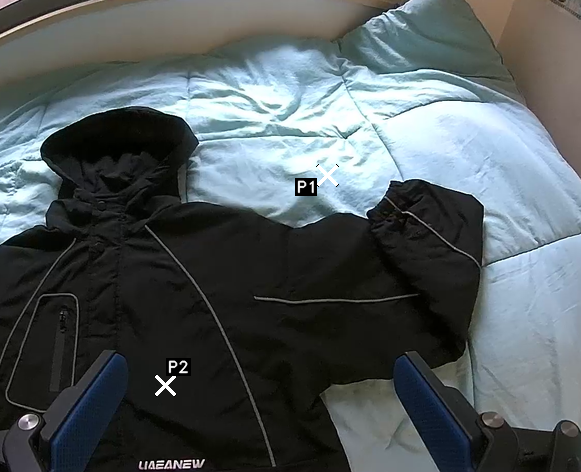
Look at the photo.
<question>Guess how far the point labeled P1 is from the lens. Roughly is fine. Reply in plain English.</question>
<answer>Looking through the camera, the point labeled P1 is about 54 cm away.</answer>
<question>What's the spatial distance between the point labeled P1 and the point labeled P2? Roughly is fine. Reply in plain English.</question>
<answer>The distance of the point labeled P1 from the point labeled P2 is about 41 cm.</answer>
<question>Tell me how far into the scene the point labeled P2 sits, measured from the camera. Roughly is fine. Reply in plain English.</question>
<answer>The point labeled P2 appears at a camera distance of 31 cm.</answer>
